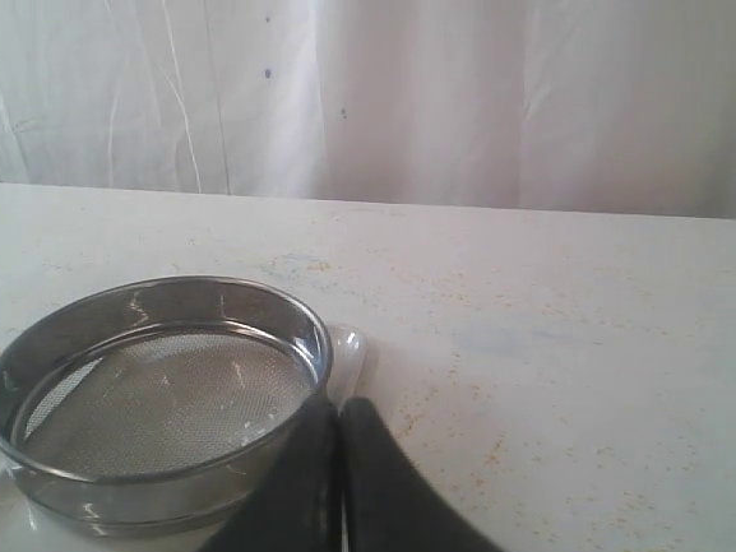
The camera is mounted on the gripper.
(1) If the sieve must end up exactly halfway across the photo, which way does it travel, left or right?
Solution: Right.
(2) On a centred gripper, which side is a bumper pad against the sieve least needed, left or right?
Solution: Right.
